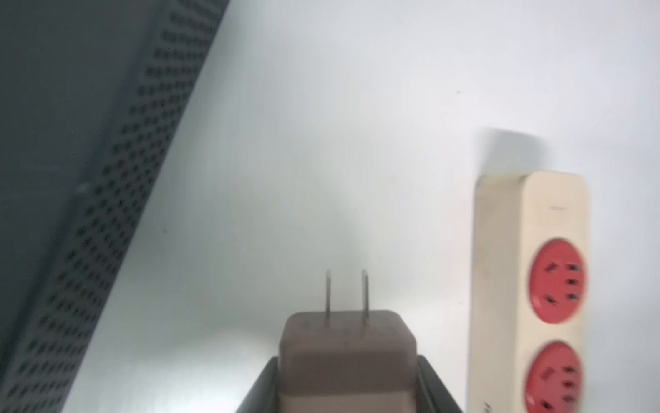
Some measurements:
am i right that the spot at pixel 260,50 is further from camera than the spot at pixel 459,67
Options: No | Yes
No
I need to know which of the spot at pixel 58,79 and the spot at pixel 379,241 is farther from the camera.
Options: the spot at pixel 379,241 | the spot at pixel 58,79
the spot at pixel 379,241
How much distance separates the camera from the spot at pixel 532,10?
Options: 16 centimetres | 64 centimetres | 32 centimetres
16 centimetres
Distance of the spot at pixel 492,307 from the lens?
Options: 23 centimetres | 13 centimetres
13 centimetres
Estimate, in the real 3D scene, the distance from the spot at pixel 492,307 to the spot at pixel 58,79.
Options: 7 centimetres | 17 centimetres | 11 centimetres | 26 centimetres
17 centimetres
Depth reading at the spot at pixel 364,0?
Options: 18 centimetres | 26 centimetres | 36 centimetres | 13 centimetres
13 centimetres
